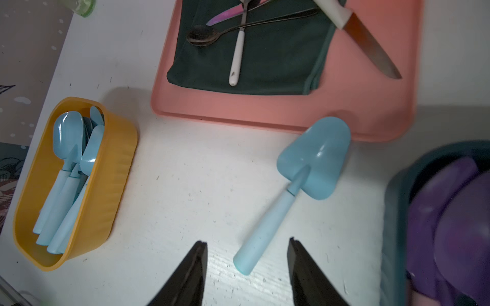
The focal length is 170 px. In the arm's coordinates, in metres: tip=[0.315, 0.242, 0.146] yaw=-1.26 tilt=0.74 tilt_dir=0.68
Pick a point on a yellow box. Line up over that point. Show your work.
Yellow box: at (111, 170)
Spot straight below the gripper: (277, 218)
Gap right in the picture ≈ -0.259 m
Gap up in the picture ≈ 0.058 m
Picture right, in the arm's axes = (cos(yaw), sin(yaw)) = (cos(-1.26), sin(-1.26)) = (0.306, -0.952)
Picture up, in the arm's axes = (-sin(yaw), cos(yaw)) = (0.952, 0.306)
Move = gap right × picture right + gap up × picture up = -0.259 × (0.306, -0.952) + 0.058 × (0.952, 0.306) = (-0.024, 0.264) m
New position = tip + move = (0.315, 0.242) + (-0.024, 0.264) = (0.291, 0.506) m
Distance to move = √((-0.024)² + 0.264²) = 0.265 m
Lined up to begin with (within 0.02 m)? 0.265 ≥ 0.02, so no
